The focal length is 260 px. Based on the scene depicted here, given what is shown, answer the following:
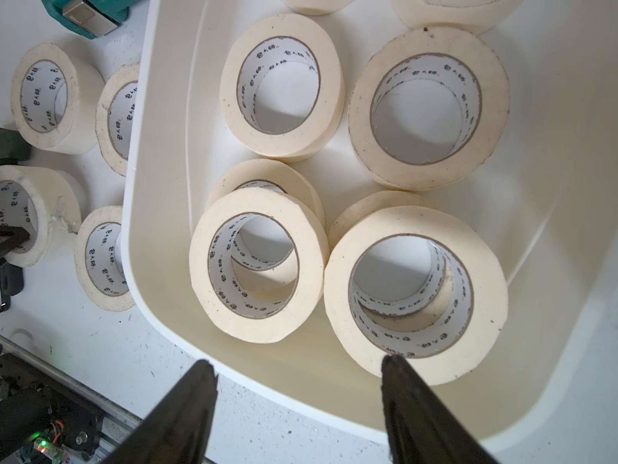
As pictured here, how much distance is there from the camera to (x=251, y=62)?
0.786 ft

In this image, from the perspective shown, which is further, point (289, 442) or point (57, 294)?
point (57, 294)

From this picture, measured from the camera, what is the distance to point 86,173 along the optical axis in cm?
31.8

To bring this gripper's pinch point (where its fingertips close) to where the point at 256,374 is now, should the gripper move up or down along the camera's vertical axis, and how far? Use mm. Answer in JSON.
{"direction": "down", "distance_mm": 53}

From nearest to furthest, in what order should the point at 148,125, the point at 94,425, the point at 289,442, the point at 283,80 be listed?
1. the point at 148,125
2. the point at 283,80
3. the point at 289,442
4. the point at 94,425

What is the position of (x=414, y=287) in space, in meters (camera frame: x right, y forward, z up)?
(0.097, 0.251, -0.048)

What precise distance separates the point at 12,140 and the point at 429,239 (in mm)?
522

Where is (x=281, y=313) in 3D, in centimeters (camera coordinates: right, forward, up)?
(-2.2, 20.3, -5.9)

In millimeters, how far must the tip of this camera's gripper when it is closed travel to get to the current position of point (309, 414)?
114

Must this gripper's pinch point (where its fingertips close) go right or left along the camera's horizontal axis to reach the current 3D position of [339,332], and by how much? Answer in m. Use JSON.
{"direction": "right", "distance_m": 0.028}

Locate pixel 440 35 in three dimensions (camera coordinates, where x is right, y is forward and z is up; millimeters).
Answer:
(99, 203, 139)

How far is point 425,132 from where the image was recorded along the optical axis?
9.46 inches

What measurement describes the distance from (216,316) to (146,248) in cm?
8.6

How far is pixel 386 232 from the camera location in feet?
0.61

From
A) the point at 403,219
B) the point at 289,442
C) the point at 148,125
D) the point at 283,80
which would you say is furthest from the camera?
the point at 289,442

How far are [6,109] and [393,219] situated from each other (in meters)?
0.53

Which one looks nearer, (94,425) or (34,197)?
(34,197)

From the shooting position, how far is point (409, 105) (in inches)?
9.50

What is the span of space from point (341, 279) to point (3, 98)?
52.5 cm

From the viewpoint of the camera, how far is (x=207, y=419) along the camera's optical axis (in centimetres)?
8.8

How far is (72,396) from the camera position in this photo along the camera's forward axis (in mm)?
338

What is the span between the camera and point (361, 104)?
215 millimetres

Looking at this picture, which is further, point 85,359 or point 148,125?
point 85,359

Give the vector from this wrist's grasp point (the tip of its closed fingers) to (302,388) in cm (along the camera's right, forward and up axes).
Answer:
(0.1, 10.1, -6.0)

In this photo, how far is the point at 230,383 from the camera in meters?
0.30

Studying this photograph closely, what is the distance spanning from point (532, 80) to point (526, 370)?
0.687 feet

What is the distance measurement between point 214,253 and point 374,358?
14.7 cm
